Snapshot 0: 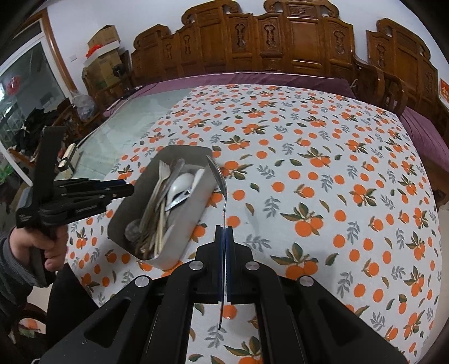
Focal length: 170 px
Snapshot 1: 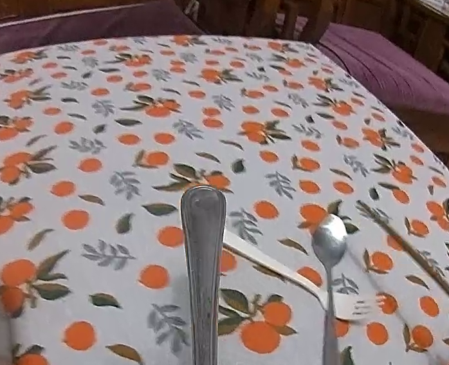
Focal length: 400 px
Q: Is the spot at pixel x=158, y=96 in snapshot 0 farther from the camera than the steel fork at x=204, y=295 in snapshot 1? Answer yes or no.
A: Yes
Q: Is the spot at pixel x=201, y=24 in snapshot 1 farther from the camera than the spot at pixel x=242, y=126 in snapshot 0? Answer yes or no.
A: Yes
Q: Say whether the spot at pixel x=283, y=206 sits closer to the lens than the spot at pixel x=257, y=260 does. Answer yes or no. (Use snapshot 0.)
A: No
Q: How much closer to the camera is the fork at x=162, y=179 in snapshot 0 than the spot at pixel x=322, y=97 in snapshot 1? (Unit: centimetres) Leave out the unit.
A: 23.7
